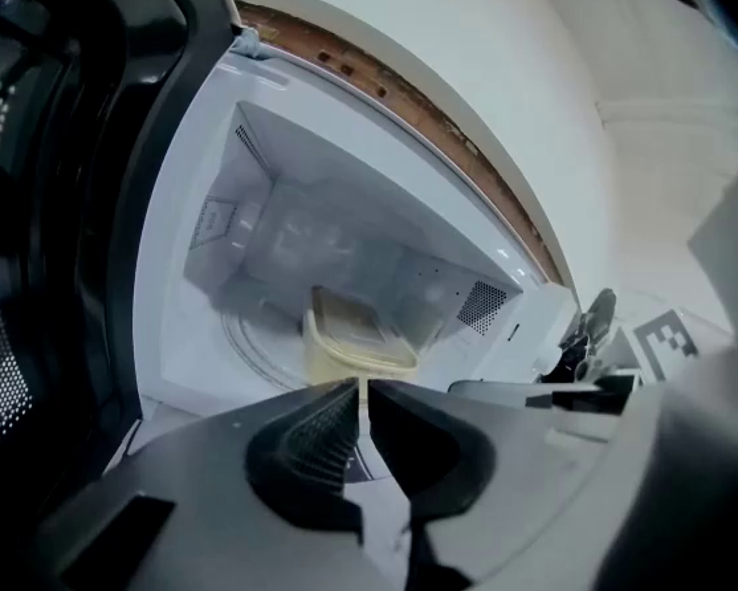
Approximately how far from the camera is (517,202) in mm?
738

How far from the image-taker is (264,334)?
0.201 m

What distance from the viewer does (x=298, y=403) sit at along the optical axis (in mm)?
73

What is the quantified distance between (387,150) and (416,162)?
0.75 inches

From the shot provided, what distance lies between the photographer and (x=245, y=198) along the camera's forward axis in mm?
233

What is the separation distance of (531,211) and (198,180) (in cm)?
107.2

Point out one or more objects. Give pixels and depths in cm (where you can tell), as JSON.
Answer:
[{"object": "container", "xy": [351, 337]}, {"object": "turntable", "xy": [256, 339], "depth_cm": 18.5}, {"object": "door", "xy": [9, 274]}]

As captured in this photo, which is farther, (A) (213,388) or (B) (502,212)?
(B) (502,212)

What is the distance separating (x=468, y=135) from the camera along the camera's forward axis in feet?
1.676

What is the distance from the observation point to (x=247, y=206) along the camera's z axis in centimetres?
25.1

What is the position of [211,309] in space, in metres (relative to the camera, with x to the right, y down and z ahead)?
(-0.167, 0.017, 0.178)

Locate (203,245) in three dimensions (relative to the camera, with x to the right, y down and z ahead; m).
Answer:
(-0.181, -0.052, 0.174)

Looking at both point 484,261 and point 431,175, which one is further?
point 484,261

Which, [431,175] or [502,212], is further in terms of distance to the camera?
[502,212]

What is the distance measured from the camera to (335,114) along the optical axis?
0.250ft

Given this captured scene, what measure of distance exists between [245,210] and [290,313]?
0.172m

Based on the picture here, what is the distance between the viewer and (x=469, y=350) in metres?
0.229

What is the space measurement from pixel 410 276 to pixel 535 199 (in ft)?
2.380
